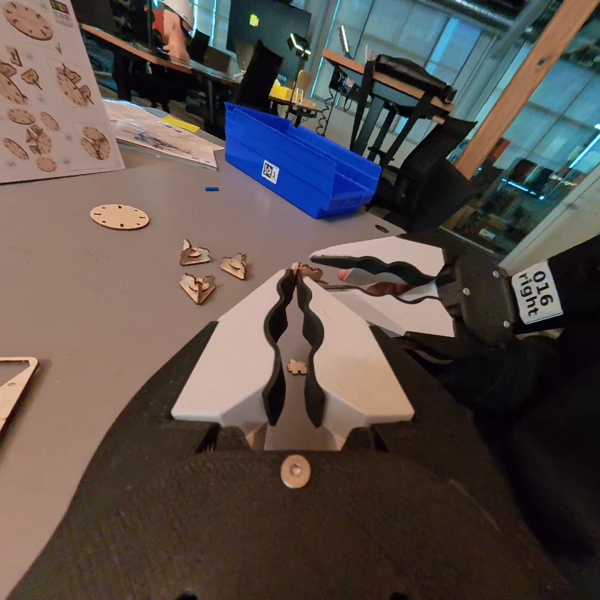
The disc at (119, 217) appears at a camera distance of 278 mm.
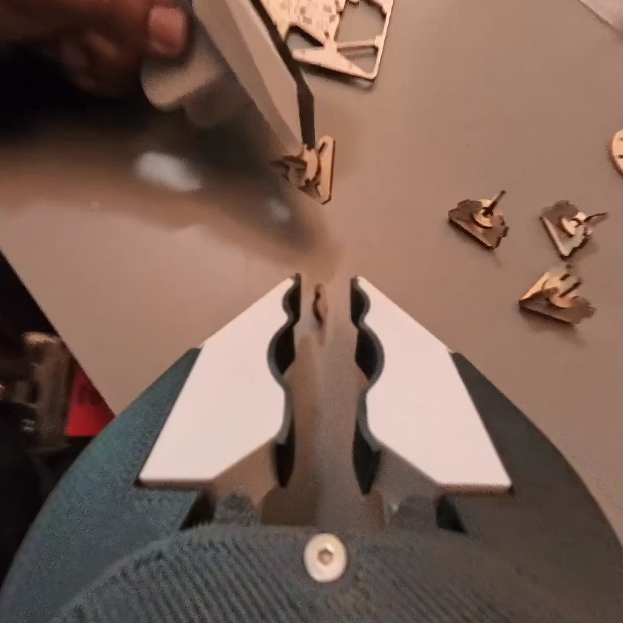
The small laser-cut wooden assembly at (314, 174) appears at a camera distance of 151 mm.
